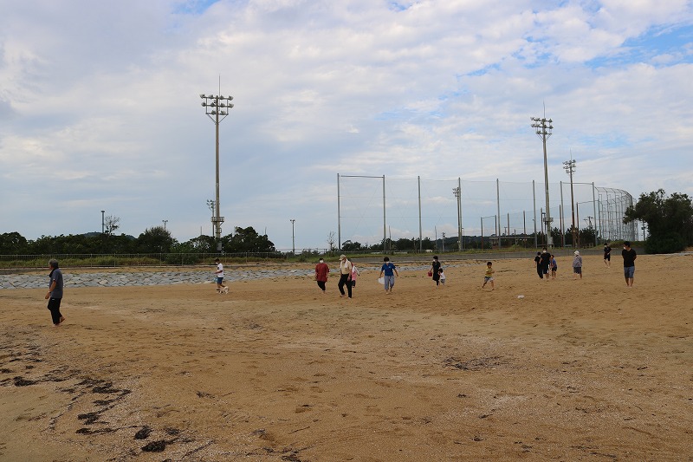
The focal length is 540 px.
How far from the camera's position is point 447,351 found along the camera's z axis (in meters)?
9.70

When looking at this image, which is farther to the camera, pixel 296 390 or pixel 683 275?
pixel 683 275

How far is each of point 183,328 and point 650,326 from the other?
408 inches

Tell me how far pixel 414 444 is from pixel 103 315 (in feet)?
46.3

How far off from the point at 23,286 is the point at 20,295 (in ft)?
22.1

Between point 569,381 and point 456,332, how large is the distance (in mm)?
4724

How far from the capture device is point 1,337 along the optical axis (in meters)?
12.2

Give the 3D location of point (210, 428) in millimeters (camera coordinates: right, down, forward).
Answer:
(-1380, 1998, 5422)

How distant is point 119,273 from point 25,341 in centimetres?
2790

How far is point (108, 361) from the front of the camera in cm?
880

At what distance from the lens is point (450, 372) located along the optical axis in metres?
7.84

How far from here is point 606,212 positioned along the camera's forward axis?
194ft

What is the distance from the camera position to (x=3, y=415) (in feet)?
20.5

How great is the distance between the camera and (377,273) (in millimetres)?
36656

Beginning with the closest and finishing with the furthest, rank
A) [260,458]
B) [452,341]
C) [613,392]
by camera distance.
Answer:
1. [260,458]
2. [613,392]
3. [452,341]

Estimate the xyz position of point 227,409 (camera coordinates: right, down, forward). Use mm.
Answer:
(-1337, 2003, 6016)

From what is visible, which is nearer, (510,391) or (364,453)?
(364,453)

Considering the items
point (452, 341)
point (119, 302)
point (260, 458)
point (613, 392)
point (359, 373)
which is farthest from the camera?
point (119, 302)

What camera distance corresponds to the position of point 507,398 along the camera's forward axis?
634cm

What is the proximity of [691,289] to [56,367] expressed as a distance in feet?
53.2

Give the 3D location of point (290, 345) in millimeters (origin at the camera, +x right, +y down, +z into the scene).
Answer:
(-1098, 2247, 10531)

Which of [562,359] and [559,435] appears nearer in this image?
[559,435]

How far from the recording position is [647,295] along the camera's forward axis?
1525 cm
